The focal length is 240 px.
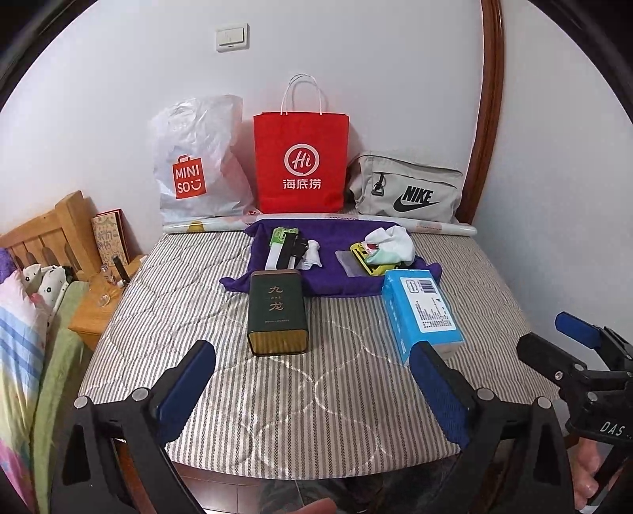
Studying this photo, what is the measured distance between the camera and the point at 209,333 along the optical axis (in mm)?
360

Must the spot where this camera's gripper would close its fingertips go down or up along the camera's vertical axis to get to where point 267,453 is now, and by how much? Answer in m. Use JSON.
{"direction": "down", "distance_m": 0.181}

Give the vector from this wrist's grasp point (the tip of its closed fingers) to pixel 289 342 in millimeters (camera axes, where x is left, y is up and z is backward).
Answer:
(32, -58, -190)

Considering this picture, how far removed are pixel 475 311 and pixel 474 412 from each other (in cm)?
45.8

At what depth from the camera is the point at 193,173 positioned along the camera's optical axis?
0.482 metres

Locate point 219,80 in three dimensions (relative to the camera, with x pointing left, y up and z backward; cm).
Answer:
(25.4, 53.0, -47.0)

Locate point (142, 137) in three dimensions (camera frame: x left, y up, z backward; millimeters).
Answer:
(532, 428, -527)

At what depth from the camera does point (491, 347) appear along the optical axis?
34.7cm

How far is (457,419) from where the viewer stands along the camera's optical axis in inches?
2.42

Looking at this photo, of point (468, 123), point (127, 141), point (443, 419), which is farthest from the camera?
point (468, 123)

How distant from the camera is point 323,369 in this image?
32.7cm

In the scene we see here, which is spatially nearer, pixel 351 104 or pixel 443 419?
pixel 443 419

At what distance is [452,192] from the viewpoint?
595mm

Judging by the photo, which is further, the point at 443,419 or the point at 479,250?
the point at 479,250

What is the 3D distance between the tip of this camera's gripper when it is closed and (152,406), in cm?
9.0

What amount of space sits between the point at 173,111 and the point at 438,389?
0.659m

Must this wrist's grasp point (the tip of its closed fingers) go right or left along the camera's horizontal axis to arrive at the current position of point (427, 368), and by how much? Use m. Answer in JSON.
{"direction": "right", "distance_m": 0.049}

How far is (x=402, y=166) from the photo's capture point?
1.894ft

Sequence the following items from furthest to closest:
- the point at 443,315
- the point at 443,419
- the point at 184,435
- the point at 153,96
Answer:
the point at 153,96 → the point at 443,315 → the point at 184,435 → the point at 443,419

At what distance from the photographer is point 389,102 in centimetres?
55.3

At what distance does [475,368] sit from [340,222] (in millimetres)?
432

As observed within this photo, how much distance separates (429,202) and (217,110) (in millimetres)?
594

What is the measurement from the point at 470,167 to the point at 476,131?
0.144m

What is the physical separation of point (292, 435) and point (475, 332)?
363 millimetres

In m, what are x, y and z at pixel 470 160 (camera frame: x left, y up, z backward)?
(-0.566, 0.410, -0.664)

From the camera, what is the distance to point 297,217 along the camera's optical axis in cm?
57.0

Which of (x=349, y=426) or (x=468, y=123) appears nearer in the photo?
(x=349, y=426)
